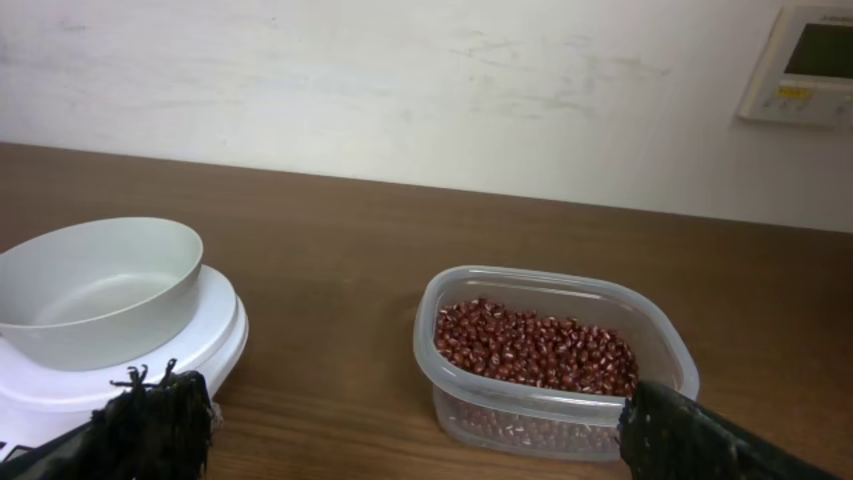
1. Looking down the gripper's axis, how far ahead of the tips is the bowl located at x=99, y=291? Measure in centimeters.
To be level with the bowl located at x=99, y=291, the gripper must still advance 19.2 centimeters.
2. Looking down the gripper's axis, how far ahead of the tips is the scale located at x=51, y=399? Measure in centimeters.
To be level with the scale located at x=51, y=399, the gripper must still advance 10.7 centimeters.
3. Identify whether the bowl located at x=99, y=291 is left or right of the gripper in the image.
For alignment with the bowl located at x=99, y=291, the direction of travel is left.
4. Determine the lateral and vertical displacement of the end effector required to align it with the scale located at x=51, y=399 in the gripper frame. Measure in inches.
The in-plane displacement from the gripper axis to the scale located at x=51, y=399 amounts to 8.2 inches left and 4.3 inches down.
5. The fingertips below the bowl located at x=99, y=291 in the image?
Yes.
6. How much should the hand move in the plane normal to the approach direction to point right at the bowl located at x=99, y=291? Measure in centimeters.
To line the gripper up with the bowl located at x=99, y=291 in its own frame, it should move 23.4 centimeters left and 9.1 centimeters down.
